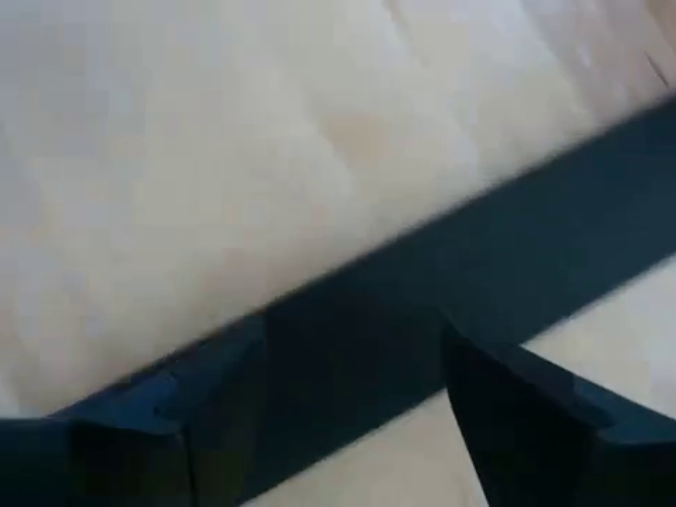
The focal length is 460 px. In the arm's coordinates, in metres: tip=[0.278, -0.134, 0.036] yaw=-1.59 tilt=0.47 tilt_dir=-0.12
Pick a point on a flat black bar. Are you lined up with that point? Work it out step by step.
Flat black bar: at (537, 240)
Going straight down, the gripper lands at: (341, 331)
Gap right in the image ~ 0.068 m
Gap up in the image ~ 0.030 m
Image right, in the arm's axes = (cos(yaw), sin(yaw)) = (cos(-1.59), sin(-1.59)) = (-0.019, -1.000)
Image up, in the arm's axes = (-sin(yaw), cos(yaw)) = (1.000, -0.019)
Move = gap right * image right + gap up * image up = 0.068 * (-0.019, -1.000) + 0.030 * (1.000, -0.019) = (0.029, -0.069) m
Goal = tip + move = (0.278, -0.134) + (0.029, -0.069) = (0.307, -0.203) m
Distance to move = sqrt(0.029**2 + (-0.069)**2) = 0.075 m
Lined up (within 0.02 m)? 0.075 >= 0.02, so no
